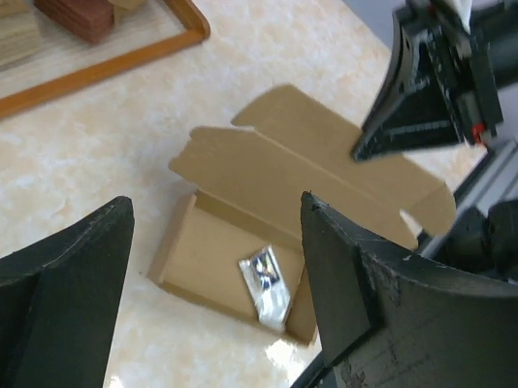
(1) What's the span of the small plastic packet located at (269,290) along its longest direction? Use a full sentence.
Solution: Measured along its longest side, the small plastic packet located at (269,290) is about 8.9 cm.
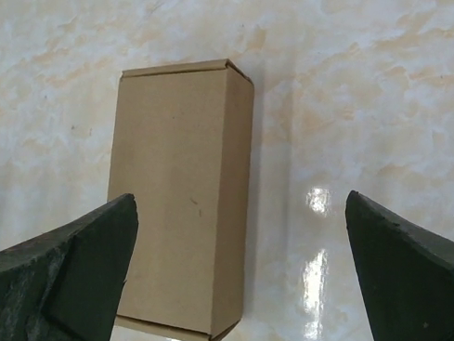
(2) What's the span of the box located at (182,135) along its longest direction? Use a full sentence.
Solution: Measured along its longest side, the box located at (182,135) is about 18.2 cm.
